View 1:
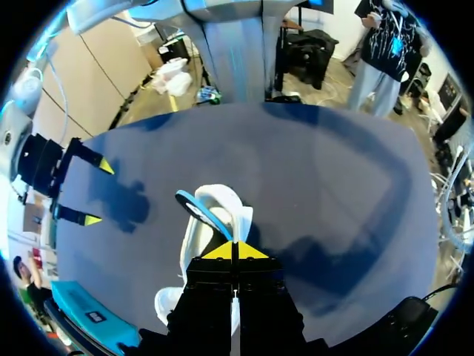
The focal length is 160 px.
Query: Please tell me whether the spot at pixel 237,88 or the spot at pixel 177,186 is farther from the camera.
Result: The spot at pixel 237,88
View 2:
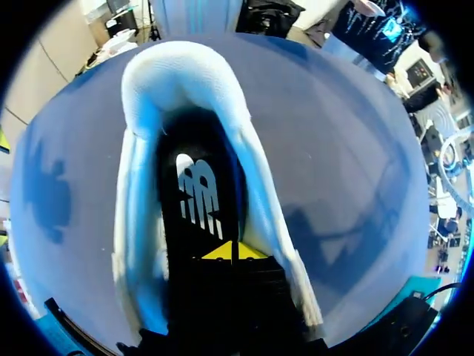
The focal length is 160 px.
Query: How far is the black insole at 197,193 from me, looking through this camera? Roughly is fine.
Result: 0.11 meters
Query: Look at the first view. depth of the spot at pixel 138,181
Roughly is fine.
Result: 0.35 meters
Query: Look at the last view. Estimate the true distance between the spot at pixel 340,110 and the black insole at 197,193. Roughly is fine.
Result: 0.24 meters
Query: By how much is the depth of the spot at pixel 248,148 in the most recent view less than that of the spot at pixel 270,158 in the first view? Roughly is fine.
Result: 0.26 meters
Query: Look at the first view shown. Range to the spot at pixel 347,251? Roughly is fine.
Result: 0.23 meters
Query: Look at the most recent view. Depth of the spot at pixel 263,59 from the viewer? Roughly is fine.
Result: 0.19 meters
